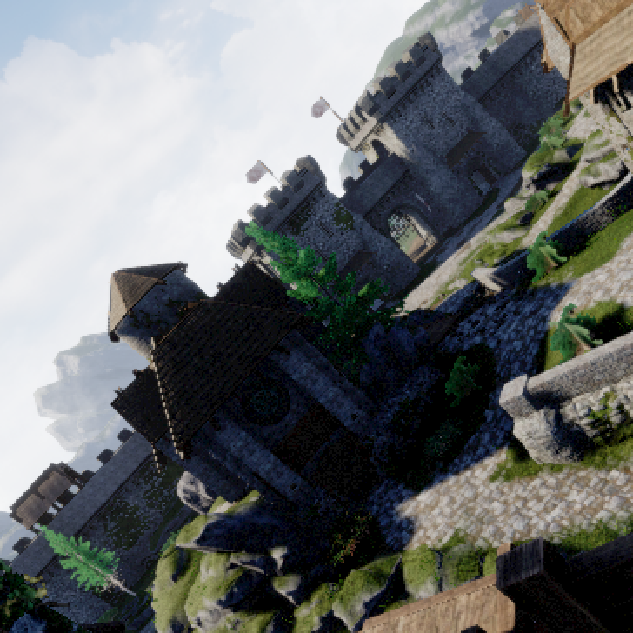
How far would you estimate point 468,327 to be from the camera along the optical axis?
81.6ft

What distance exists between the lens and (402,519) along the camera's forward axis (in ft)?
66.4

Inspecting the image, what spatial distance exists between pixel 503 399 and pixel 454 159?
5302 cm

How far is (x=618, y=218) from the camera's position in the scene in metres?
21.8

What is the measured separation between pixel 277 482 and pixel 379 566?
18.7 ft

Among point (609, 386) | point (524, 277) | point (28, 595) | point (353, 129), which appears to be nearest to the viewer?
point (28, 595)

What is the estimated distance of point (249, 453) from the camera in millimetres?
22335

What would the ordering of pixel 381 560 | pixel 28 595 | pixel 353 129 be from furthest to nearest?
1. pixel 353 129
2. pixel 381 560
3. pixel 28 595

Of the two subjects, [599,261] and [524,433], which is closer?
[524,433]

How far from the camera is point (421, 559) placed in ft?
57.6

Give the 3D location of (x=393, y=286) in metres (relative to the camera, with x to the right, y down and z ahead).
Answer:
(9.04, -3.16, 63.67)

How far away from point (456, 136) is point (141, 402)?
49.0 meters

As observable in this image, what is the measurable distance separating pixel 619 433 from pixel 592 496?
2.10 metres

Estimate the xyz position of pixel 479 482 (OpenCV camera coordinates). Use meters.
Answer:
(5.83, 5.96, 18.74)

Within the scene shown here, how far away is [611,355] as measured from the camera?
14866mm

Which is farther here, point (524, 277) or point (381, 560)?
point (524, 277)

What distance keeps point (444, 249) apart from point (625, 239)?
4330 centimetres

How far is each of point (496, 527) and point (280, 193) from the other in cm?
4887

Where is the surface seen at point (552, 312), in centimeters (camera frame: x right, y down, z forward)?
(861, -13, 1955)

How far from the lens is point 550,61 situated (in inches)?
773

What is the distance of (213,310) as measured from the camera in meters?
23.7

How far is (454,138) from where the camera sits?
66207 millimetres

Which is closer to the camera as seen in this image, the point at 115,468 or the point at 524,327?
the point at 524,327
